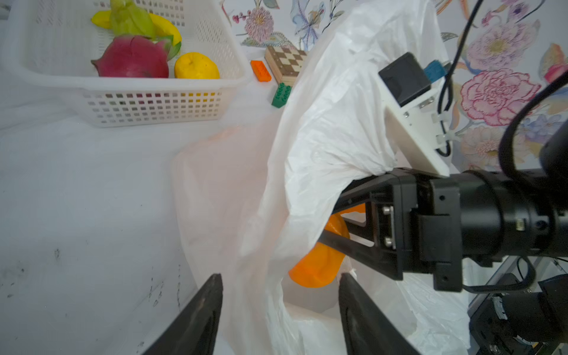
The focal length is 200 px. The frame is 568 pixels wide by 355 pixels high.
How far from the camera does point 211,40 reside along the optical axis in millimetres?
407

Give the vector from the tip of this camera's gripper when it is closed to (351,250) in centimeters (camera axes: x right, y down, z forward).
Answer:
(5.3, 0.4, 5.6)

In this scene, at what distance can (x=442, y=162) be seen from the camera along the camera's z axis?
133mm

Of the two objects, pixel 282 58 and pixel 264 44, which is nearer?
pixel 282 58

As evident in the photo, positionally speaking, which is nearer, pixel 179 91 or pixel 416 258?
pixel 416 258

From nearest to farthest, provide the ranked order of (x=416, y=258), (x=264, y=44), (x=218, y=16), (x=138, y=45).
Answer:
(x=416, y=258) → (x=138, y=45) → (x=218, y=16) → (x=264, y=44)

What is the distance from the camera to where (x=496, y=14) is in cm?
50.8

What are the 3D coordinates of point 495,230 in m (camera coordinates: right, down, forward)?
(0.137, 0.035, 0.127)

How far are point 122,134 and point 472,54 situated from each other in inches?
33.82

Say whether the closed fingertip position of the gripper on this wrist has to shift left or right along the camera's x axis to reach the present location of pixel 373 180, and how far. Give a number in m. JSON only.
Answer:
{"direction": "right", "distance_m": 0.066}

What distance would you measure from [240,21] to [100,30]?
31.8 centimetres

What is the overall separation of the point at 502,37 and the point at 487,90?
119mm

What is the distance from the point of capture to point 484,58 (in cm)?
54.0

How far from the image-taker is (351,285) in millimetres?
83

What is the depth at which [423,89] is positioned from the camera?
0.137 m

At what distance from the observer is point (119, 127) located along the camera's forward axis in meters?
0.307

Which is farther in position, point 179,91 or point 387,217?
point 179,91

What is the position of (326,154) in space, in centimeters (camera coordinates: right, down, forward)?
(2.7, -1.0, 12.1)

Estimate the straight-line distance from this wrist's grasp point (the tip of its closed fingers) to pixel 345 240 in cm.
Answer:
7.9

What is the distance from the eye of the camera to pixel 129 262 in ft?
0.746

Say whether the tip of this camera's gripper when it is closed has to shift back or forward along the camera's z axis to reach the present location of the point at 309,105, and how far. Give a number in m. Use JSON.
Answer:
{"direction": "forward", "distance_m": 0.019}

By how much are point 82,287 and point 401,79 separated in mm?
343

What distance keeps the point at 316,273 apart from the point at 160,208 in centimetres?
22.0

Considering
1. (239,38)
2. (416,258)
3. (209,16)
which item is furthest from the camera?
(239,38)

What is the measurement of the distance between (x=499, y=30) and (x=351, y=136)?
0.717 metres

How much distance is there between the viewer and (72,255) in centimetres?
21.5

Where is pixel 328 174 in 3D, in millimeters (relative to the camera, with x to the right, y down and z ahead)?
(29, 1, 122)
